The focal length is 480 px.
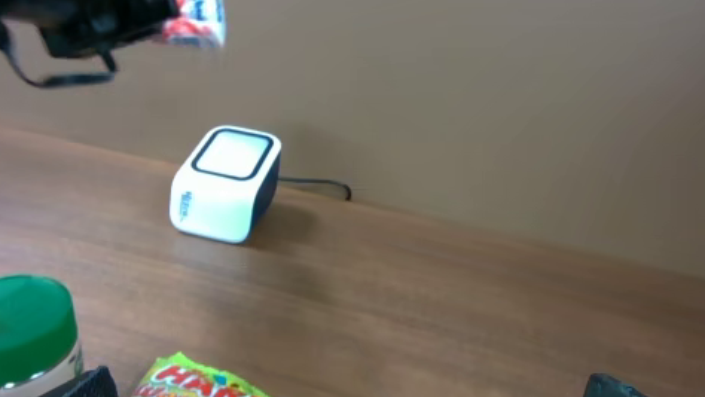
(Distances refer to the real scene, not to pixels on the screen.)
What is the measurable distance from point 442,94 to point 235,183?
0.867 ft

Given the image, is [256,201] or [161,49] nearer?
[256,201]

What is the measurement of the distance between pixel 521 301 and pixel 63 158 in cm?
60.6

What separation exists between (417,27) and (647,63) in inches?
9.84

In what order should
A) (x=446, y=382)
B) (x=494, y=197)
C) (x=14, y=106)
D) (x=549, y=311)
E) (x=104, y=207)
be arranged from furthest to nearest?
(x=14, y=106) → (x=494, y=197) → (x=104, y=207) → (x=549, y=311) → (x=446, y=382)

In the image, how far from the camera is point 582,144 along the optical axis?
567 mm

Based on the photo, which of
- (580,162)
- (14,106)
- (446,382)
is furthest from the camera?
(14,106)

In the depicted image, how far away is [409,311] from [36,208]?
16.11 inches

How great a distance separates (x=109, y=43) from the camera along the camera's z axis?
0.346 m

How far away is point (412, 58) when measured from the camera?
0.570 meters

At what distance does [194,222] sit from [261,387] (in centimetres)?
22.4

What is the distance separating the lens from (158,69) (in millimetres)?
640

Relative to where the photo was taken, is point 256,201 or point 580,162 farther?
point 580,162

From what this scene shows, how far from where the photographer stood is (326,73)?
1.960ft

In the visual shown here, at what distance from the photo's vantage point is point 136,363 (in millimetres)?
333

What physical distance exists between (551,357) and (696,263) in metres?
0.316

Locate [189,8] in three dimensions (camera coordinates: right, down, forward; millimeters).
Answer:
(-142, -165, 423)

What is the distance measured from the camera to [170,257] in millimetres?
464

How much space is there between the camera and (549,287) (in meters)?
0.517

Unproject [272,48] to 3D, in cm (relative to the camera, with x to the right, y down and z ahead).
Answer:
(-9.8, -18.4, 59.9)

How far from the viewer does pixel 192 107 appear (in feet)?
2.132

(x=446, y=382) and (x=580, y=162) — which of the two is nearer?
(x=446, y=382)

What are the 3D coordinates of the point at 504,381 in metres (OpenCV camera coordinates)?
(0.120, 0.144, 0.374)
